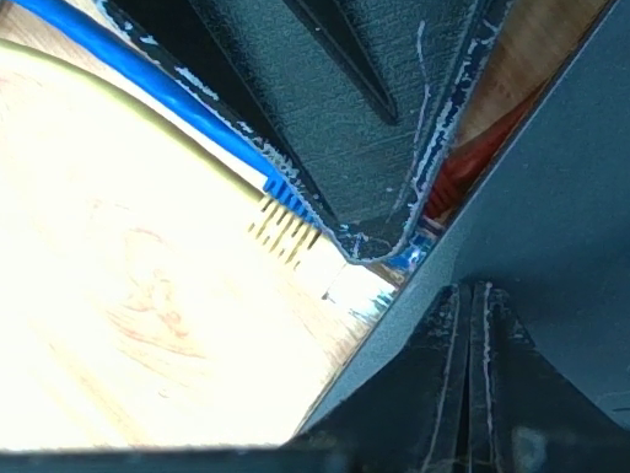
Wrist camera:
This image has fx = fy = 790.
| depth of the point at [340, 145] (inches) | 5.2 |
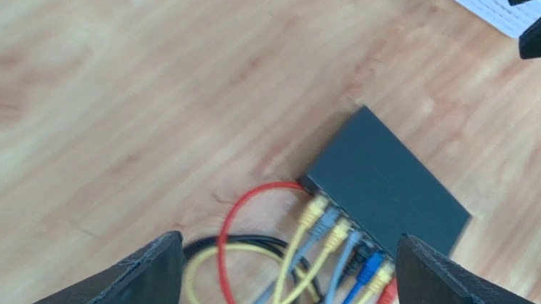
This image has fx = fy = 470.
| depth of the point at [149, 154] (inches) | 16.1 |
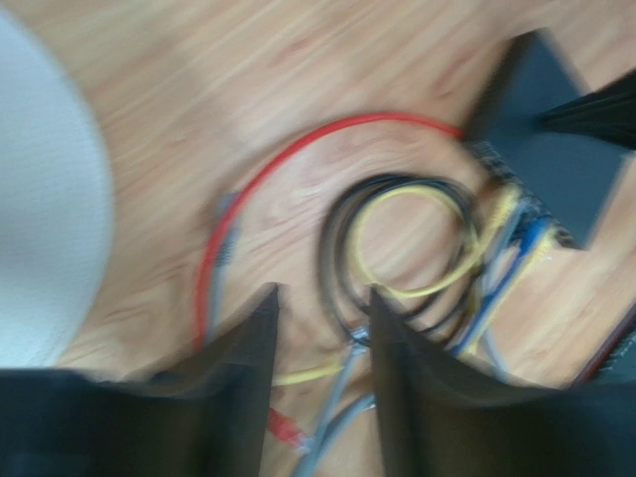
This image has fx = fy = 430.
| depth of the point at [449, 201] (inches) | 13.0 |
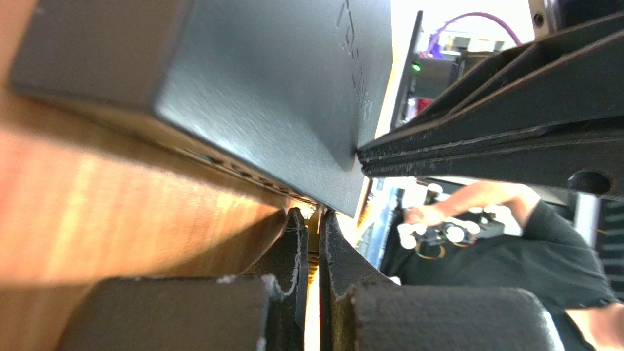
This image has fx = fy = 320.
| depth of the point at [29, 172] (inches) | 1.8 |
